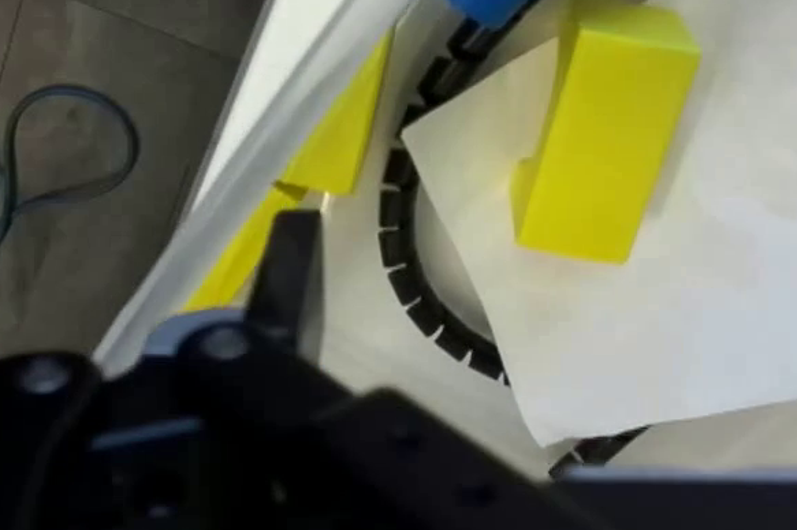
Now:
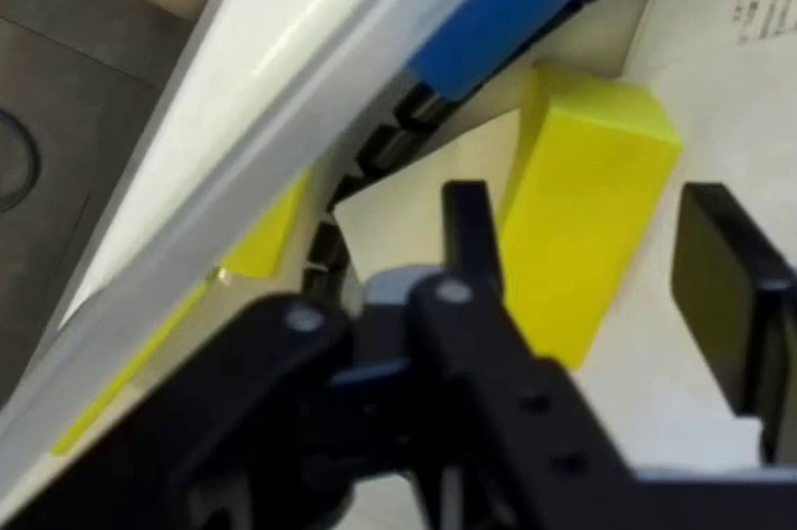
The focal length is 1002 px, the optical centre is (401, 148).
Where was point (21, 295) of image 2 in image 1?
[130, 268]
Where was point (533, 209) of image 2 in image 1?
[572, 123]
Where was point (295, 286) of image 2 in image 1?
[374, 206]
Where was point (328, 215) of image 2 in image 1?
[397, 141]
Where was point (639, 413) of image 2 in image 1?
[686, 303]
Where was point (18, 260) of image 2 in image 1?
[125, 235]
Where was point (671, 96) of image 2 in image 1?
[693, 13]
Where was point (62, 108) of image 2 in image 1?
[155, 88]
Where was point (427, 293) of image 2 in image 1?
on the gripper
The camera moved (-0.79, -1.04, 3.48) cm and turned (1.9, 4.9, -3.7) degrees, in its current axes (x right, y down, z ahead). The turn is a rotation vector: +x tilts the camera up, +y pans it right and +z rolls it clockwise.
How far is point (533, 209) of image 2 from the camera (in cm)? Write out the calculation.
Match in image 1: (572, 123)
Lens distortion: small
Without the rotation = (572, 123) rotated by (-1.9, -4.9, 3.7) degrees = (485, 165)
Disparity in x = 485 - 533 = -48 px
Pixels from centre = 485 - 401 = 84 px
Depth = (focal length * move right - pixels from centre * move ahead) / disparity = (1002 * (-0.79) - 84 * 3.48) / (-48) = (-791.58 - 292.32) / (-48) = -1083.9 / (-48) = 22.6 cm
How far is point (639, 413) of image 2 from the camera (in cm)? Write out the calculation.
Match in image 1: (686, 303)
Lens distortion: small
Without the rotation = (686, 303) rotated by (-1.9, -4.9, 3.7) degrees = (585, 349)
Disparity in y = 349 - 413 = -64 px
Pixels from centre = 349 - 148 = 201 px
Depth = (focal length * move down - pixels from centre * move ahead) / disparity = (1002 * (-1.04) - 201 * 3.48) / (-64) = (-1042.08 - 699.48) / (-64) = -1741.56 / (-64) = 27.2 cm
